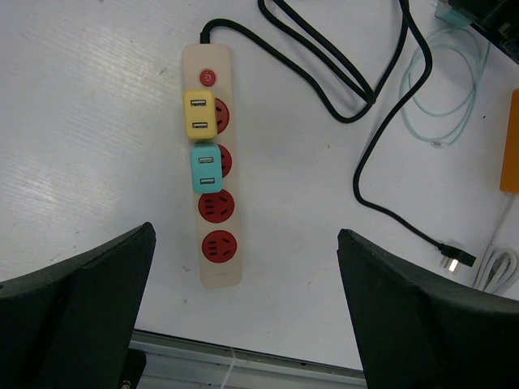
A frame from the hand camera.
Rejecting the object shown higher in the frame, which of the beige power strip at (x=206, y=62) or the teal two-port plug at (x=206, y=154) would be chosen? the teal two-port plug
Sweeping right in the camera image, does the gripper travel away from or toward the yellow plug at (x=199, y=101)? away from
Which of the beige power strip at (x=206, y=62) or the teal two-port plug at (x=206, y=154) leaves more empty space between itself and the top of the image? the teal two-port plug
